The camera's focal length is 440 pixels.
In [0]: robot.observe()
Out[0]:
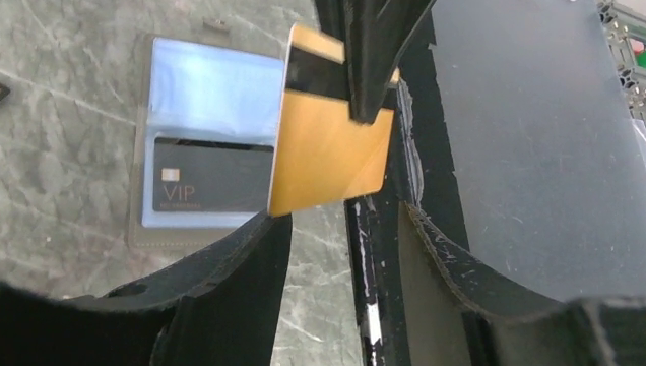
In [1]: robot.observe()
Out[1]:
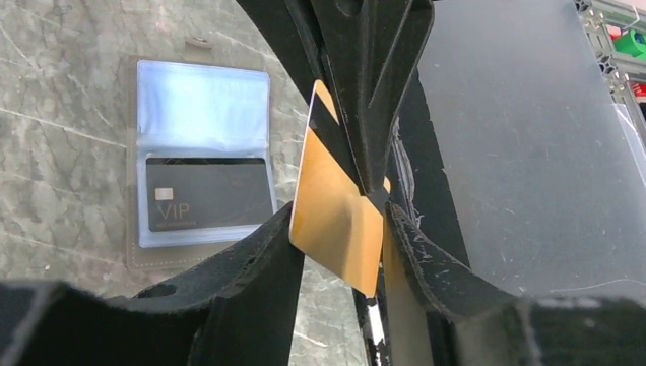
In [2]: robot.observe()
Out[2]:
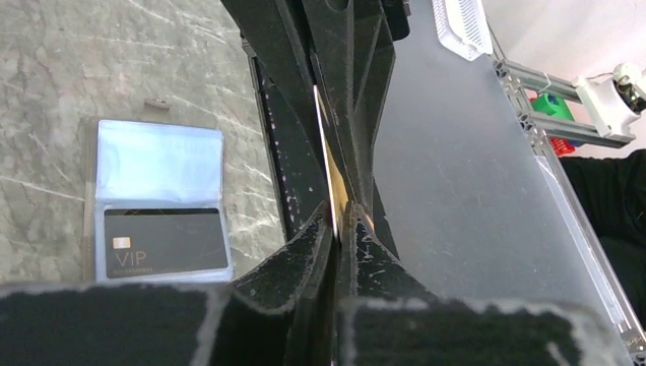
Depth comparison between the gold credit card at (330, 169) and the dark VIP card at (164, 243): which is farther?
the dark VIP card

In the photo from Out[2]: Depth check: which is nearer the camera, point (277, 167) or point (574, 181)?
point (277, 167)

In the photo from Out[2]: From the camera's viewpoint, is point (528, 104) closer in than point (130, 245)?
no

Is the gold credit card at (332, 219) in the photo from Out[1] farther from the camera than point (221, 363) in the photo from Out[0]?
yes

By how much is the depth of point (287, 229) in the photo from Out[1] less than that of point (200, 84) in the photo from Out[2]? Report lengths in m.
0.327 m

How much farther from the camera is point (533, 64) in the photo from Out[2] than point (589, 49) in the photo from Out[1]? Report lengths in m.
1.172 m

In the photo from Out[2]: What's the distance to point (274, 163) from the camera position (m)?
around 0.451 m

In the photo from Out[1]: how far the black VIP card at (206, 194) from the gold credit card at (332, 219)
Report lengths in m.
around 0.195 m

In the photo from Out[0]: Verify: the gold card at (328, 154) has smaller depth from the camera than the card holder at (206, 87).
yes

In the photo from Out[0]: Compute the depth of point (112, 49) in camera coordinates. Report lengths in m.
around 0.326 m

